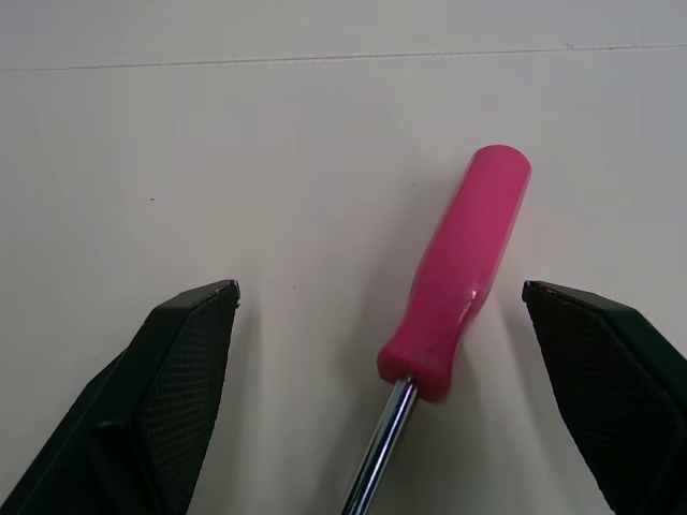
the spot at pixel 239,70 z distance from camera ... 8 inches
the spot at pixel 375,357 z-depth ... 4 inches
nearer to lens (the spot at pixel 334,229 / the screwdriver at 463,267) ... The screwdriver at 463,267
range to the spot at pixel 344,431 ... 4 inches
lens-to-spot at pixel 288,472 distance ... 3 inches
